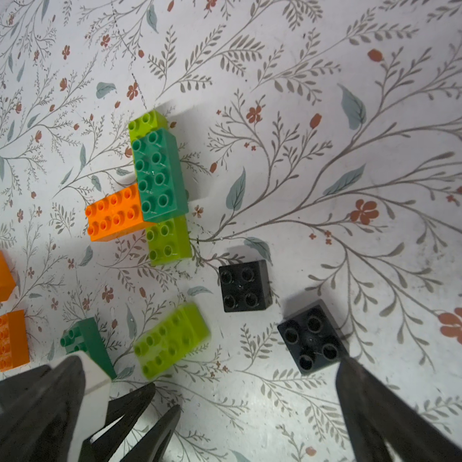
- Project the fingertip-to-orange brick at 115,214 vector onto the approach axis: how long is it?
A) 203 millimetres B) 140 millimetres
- B
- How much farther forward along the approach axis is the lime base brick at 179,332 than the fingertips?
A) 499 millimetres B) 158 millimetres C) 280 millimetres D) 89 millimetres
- D
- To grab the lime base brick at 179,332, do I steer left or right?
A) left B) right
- A
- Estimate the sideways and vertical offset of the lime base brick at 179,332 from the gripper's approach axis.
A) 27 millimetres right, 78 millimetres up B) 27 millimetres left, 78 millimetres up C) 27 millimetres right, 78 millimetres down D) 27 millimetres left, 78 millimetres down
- D
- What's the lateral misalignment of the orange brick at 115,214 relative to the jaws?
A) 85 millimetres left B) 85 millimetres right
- A
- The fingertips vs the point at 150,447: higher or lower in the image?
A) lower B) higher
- B
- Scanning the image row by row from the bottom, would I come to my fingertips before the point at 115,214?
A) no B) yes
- B
